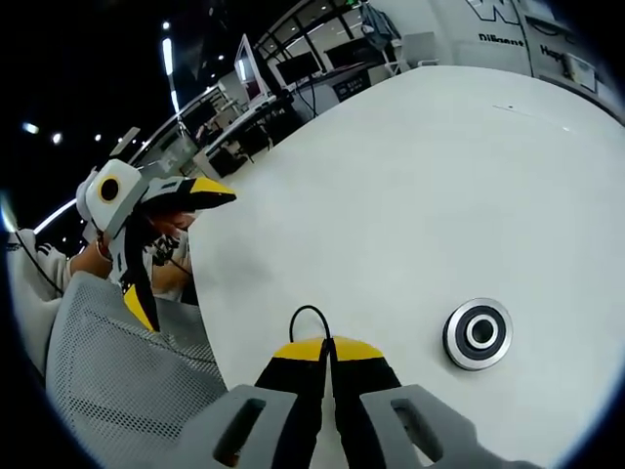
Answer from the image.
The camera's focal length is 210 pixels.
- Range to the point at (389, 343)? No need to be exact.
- Maybe 5 in.
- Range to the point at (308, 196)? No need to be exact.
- Maybe 10 in.
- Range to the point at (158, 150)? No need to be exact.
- Maybe 139 in.
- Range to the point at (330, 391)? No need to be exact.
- Maybe 4 in.
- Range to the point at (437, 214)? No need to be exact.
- Maybe 6 in.
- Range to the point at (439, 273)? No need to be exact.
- Maybe 5 in.
